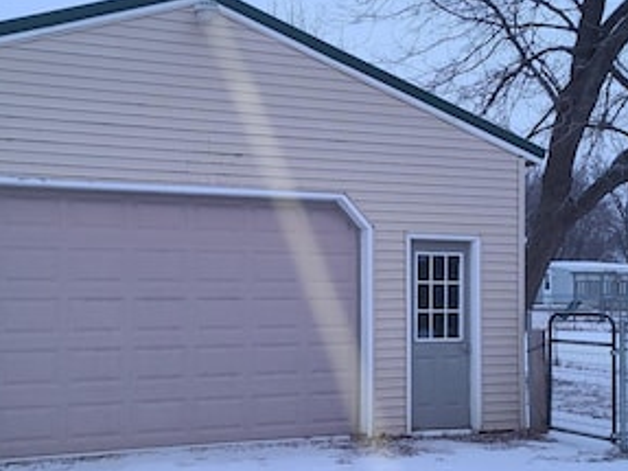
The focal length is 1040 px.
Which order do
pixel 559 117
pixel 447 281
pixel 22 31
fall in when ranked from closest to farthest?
1. pixel 22 31
2. pixel 447 281
3. pixel 559 117

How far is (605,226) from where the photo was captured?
66.5m

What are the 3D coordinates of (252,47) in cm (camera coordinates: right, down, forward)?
(-59, -180, 1002)

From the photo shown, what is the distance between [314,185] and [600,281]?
4016cm

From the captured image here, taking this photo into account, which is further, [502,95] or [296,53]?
[502,95]

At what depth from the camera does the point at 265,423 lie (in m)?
10.1

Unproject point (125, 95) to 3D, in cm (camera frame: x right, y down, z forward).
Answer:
(-169, -126, 942)

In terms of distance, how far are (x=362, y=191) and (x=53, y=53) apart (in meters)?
3.25

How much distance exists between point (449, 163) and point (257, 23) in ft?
8.21

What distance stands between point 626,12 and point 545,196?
304 centimetres

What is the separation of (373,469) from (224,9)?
176 inches

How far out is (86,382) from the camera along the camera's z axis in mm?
9289

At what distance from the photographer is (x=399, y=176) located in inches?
419

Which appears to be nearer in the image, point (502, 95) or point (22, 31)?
point (22, 31)

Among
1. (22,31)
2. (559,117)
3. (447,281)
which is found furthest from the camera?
(559,117)

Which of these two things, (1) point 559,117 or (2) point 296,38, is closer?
(2) point 296,38

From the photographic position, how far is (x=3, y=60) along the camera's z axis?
8996mm

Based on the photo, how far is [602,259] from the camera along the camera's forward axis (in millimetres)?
70241

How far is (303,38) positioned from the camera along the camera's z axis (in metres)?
10.2

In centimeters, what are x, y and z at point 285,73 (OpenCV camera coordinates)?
(-27, -157, 1015)

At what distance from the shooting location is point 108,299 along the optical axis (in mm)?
9425

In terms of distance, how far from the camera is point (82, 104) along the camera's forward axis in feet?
30.3

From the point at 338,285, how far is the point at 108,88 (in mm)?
2966
